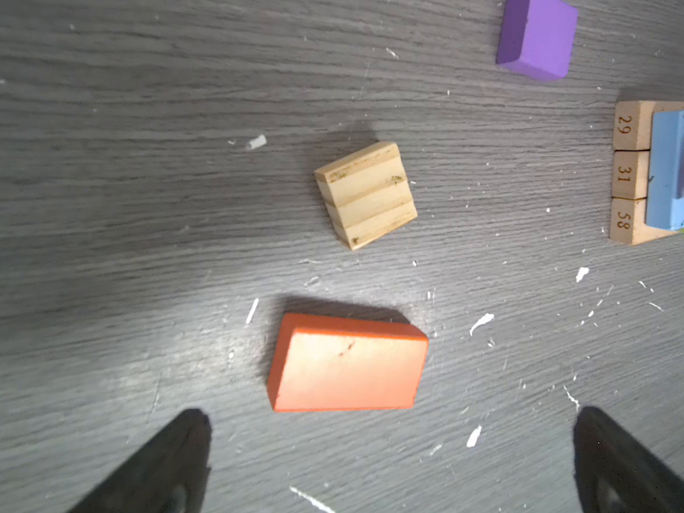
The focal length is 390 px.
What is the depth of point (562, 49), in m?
0.174
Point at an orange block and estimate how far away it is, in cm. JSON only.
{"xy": [344, 364], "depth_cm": 14.9}
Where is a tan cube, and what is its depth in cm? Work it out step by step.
Position in the image: (363, 183)
Edges: (352, 153), (384, 234)
Size in the image = √((384 − 352)² + (234 − 153)²) = 87 px
Physical size ≈ 3.1 cm
Distance from the camera = focal length × physical size / size in the image = 390 × 3.1 / 87 = 13.9 cm
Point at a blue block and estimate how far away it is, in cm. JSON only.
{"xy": [680, 129], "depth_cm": 20.3}
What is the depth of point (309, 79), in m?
0.140
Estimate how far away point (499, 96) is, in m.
0.182
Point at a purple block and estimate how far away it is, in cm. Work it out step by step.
Position in the image: (541, 20)
Edges: (502, 27), (573, 39)
Size in the image = √((573 − 502)² + (39 − 27)²) = 72 px
Physical size ≈ 3.3 cm
Distance from the camera = focal length × physical size / size in the image = 390 × 3.3 / 72 = 17.9 cm
